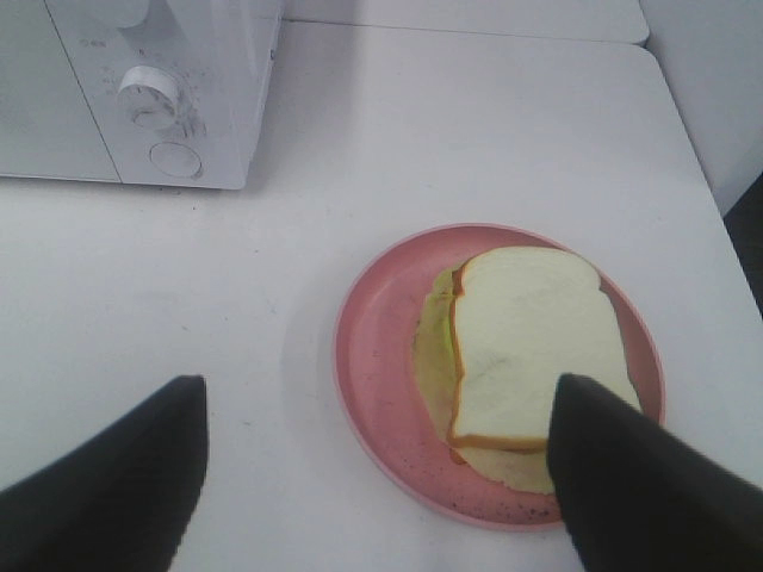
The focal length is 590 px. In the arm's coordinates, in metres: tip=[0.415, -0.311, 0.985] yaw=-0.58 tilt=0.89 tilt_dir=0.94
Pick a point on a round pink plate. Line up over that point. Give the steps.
Round pink plate: pixel (382, 346)
Spot straight below the gripper: (344, 545)
Error right in the picture ≈ 0.023 m
Error up in the picture ≈ 0.124 m
Picture right, in the arm's axes = (cos(yaw), sin(yaw)) = (cos(-0.58), sin(-0.58)) = (0.836, -0.548)
Picture up, in the arm's axes = (-sin(yaw), cos(yaw)) = (0.548, 0.836)
Move = error right × picture right + error up × picture up = 0.023 × (0.836, -0.548) + 0.124 × (0.548, 0.836) = (0.087, 0.091) m
Goal = tip + move = (0.415, -0.311) + (0.087, 0.091) = (0.502, -0.220) m
Length of the move = √(0.087² + 0.091²) = 0.126 m
Already lined up (within 0.02 m)? 0.126 ≥ 0.02, so no
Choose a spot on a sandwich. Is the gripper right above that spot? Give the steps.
Sandwich: pixel (525, 346)
Spot straight below the gripper: (344, 545)
Error right in the picture ≈ 0.107 m
Error up in the picture ≈ 0.106 m
Picture right, in the arm's axes = (cos(yaw), sin(yaw)) = (cos(-0.58), sin(-0.58)) = (0.836, -0.548)
Picture up, in the arm's axes = (-sin(yaw), cos(yaw)) = (0.548, 0.836)
Move = error right × picture right + error up × picture up = 0.107 × (0.836, -0.548) + 0.106 × (0.548, 0.836) = (0.148, 0.030) m
Goal = tip + move = (0.415, -0.311) + (0.148, 0.030) = (0.563, -0.281) m
Length of the move = √(0.148² + 0.030²) = 0.151 m
Lined up (within 0.02 m)? 0.151 ≥ 0.02, so no
